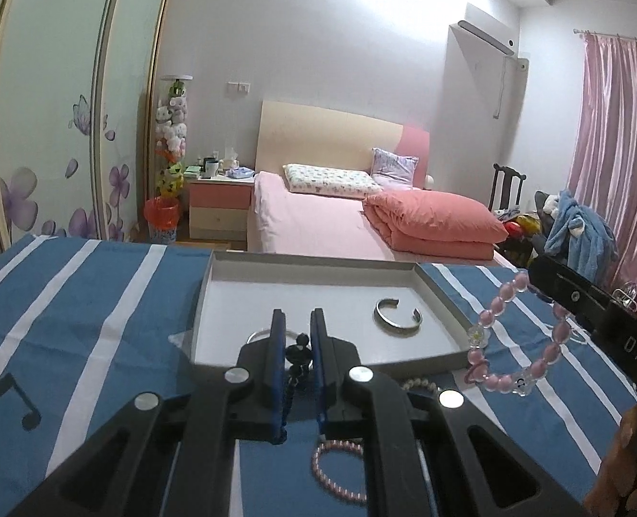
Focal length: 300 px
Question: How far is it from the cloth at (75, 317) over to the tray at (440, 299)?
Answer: About 48.7 centimetres.

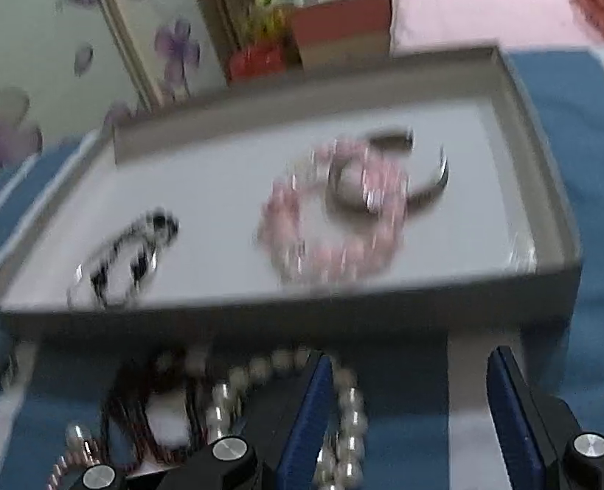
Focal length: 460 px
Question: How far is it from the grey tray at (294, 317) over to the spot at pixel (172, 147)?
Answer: About 24.5 centimetres.

